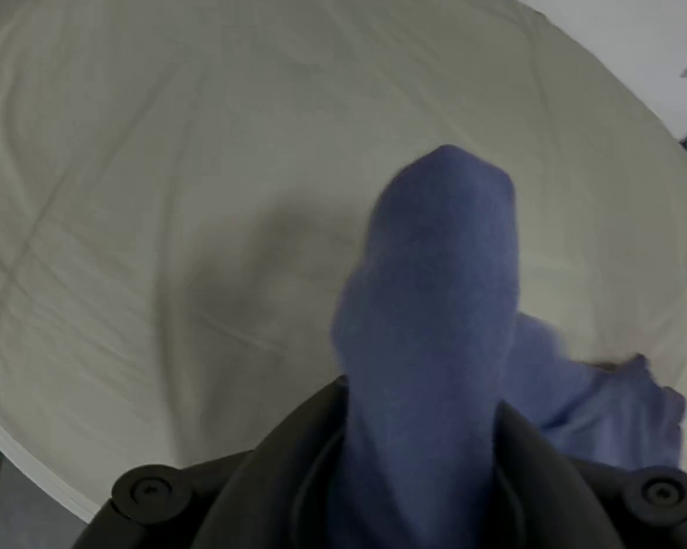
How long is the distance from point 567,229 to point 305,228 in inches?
10.01

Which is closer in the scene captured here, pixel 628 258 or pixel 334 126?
pixel 334 126

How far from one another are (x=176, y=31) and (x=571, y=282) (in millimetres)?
439

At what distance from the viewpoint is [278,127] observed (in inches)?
9.11

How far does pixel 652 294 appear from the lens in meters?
0.291

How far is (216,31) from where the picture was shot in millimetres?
247

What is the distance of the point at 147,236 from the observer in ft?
0.610

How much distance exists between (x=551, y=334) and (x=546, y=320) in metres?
0.014

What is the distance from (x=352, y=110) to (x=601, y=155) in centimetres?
38.6

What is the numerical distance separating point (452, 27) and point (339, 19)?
0.190 metres

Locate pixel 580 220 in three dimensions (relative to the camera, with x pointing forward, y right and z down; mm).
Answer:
(290, 249, -49)

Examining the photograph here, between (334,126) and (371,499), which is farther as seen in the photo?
(334,126)

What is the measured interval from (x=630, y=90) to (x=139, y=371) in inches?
52.76

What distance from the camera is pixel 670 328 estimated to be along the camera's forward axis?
0.923 feet

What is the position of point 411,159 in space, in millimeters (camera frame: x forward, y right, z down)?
(253, 53, -93)

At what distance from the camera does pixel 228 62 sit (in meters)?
0.239

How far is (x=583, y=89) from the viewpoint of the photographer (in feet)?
1.482

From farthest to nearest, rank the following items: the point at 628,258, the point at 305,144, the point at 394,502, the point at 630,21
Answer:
the point at 630,21 → the point at 628,258 → the point at 305,144 → the point at 394,502

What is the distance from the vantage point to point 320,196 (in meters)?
0.224

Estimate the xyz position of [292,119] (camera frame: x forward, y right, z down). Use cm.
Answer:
(23.7, -4.2, -11.6)

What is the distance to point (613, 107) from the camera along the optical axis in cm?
48.1

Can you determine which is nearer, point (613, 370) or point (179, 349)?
point (179, 349)

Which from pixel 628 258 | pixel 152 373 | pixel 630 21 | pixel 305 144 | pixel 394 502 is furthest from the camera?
pixel 630 21
